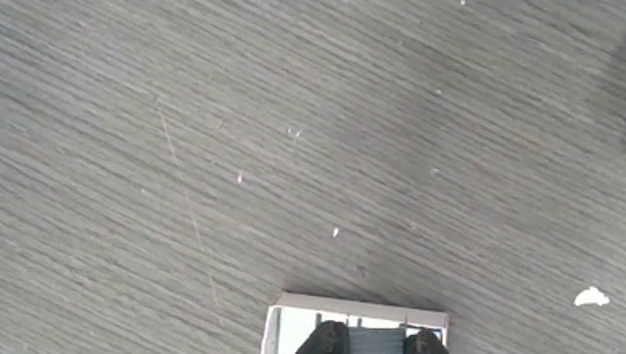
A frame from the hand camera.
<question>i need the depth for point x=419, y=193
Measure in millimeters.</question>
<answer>214 millimeters</answer>
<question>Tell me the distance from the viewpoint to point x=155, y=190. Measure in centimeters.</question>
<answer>23.3 centimeters</answer>
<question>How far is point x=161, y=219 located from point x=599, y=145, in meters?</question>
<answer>0.140 meters</answer>
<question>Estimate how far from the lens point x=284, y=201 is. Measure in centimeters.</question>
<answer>22.4 centimeters</answer>
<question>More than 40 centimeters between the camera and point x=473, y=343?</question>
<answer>no</answer>
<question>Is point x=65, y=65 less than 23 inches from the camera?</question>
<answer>yes</answer>
